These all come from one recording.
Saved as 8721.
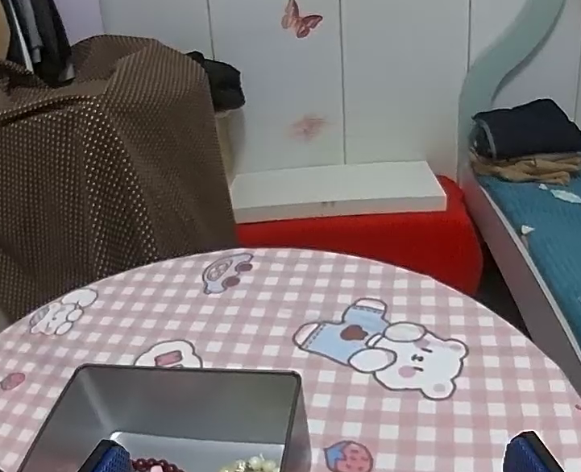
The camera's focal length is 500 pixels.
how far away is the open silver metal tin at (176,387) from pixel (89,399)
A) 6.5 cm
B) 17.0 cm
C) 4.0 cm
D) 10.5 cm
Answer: A) 6.5 cm
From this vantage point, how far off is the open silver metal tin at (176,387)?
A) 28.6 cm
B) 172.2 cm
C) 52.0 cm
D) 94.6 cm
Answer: A) 28.6 cm
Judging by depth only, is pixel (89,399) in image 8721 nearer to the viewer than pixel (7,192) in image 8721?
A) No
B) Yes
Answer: B) Yes
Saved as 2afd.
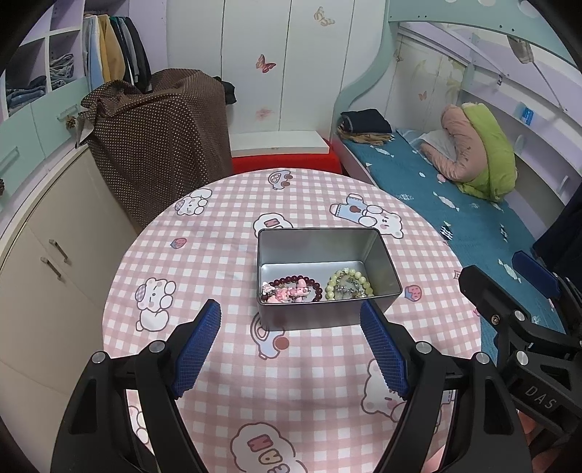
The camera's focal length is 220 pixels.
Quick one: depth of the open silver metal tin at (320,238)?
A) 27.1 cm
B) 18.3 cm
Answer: A) 27.1 cm
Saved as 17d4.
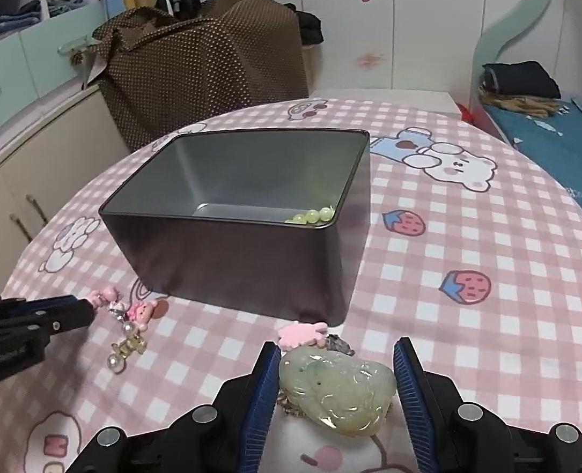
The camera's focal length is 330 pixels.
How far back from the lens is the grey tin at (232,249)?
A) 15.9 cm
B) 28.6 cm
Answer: A) 15.9 cm
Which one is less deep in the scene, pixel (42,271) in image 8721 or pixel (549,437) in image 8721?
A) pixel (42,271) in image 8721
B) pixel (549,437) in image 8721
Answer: B) pixel (549,437) in image 8721
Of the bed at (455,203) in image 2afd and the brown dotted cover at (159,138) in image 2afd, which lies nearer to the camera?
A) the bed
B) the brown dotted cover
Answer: B) the brown dotted cover
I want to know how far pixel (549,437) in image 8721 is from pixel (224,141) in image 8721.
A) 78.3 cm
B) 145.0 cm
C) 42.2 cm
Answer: B) 145.0 cm
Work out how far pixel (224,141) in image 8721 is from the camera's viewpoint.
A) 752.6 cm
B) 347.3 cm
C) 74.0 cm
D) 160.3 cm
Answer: D) 160.3 cm
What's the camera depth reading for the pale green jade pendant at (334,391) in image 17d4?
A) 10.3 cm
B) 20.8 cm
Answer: A) 10.3 cm
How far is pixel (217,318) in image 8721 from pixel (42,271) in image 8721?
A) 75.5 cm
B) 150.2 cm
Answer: A) 75.5 cm
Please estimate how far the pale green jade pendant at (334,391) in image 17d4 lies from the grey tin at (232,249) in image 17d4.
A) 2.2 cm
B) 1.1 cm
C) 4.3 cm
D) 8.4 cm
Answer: D) 8.4 cm
